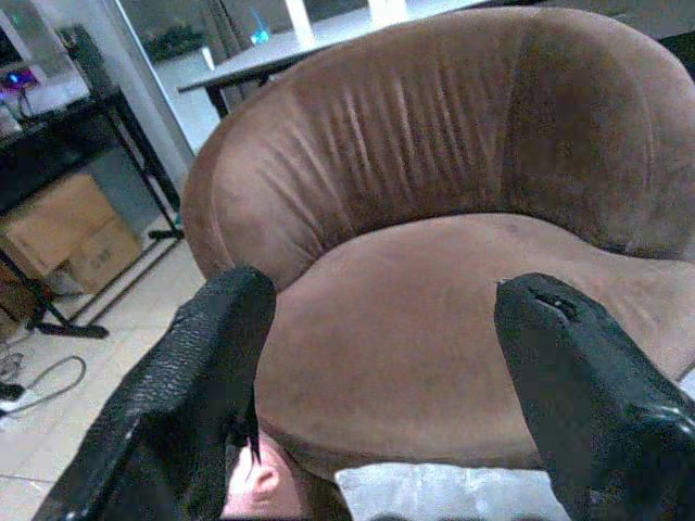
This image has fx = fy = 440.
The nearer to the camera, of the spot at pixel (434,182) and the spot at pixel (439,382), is the spot at pixel (439,382).
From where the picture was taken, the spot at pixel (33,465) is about 117.9 cm away.
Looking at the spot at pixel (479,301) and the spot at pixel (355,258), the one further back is the spot at pixel (355,258).
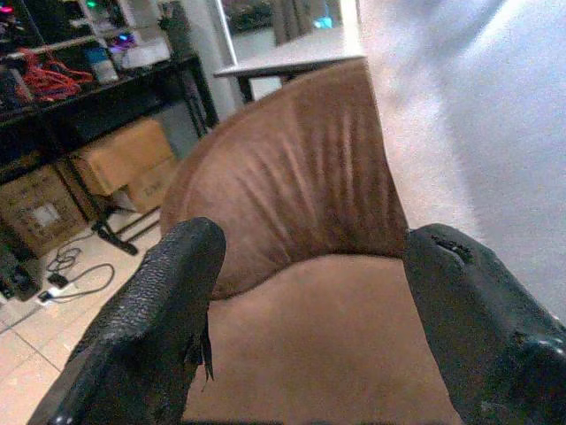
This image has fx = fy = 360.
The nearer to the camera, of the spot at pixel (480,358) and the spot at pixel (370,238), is the spot at pixel (480,358).
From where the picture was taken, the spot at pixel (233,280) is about 69.4 cm away.
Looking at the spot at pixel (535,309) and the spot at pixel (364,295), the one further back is the spot at pixel (364,295).
